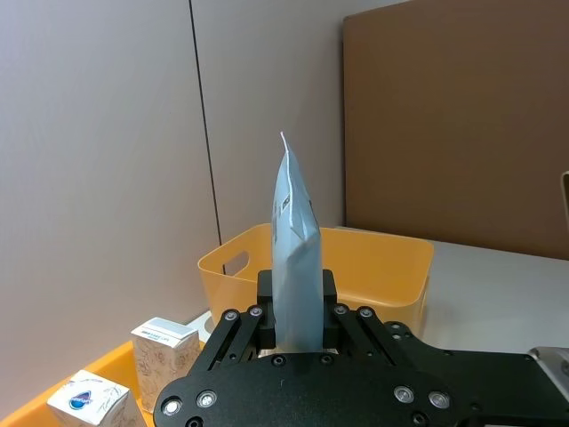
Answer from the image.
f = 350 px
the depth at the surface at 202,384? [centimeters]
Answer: Roughly 12.7 cm
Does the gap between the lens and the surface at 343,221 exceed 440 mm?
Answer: Yes
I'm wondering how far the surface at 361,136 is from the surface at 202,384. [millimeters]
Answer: Roughly 785 mm
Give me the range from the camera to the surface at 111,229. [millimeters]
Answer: Roughly 431 mm
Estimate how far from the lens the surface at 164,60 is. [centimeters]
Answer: Roughly 46.2 cm
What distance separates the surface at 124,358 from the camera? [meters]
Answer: Roughly 0.385 m
